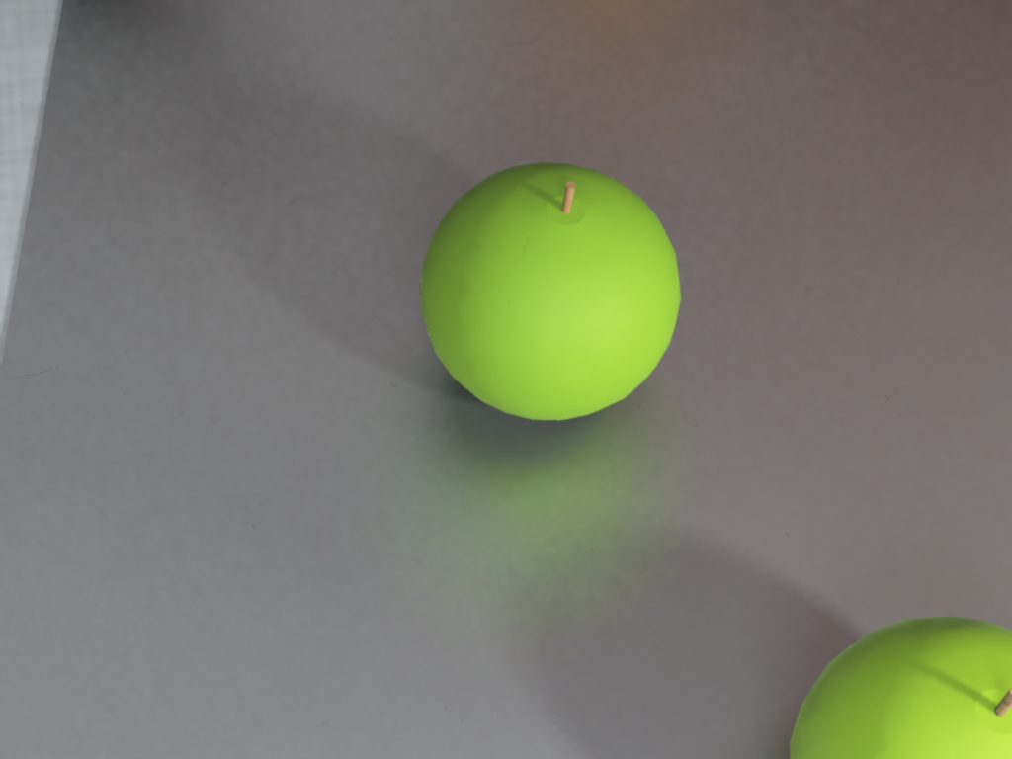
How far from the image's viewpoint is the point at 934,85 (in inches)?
23.74

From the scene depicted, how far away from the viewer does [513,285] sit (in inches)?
17.50

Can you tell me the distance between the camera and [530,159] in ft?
1.834

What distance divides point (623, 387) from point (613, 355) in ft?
0.055

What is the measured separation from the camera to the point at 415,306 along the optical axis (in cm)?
51.6

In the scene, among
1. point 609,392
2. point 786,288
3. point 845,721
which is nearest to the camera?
point 845,721

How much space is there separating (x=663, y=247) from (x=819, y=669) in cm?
12.4

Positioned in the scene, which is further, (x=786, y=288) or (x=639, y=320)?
(x=786, y=288)

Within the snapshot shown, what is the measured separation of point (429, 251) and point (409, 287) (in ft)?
0.169

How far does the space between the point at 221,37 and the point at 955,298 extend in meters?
0.266

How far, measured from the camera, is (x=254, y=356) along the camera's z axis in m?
0.498

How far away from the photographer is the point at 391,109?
0.566 m

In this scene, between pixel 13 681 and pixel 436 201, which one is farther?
pixel 436 201

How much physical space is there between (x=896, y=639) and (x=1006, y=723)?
33mm

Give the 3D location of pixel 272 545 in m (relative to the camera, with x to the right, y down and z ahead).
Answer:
(-0.065, 0.046, 0.460)

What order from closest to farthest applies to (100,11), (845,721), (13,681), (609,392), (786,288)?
(845,721) < (13,681) < (609,392) < (786,288) < (100,11)

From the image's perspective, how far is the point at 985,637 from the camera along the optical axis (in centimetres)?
39.0

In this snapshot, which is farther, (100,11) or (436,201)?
(100,11)

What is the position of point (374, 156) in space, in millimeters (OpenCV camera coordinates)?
(-44, -74, 552)

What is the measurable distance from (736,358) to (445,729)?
157 millimetres

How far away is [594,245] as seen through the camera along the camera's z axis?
44.8 centimetres

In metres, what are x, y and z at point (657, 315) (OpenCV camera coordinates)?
(0.042, -0.018, 0.458)

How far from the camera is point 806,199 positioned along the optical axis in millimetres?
562
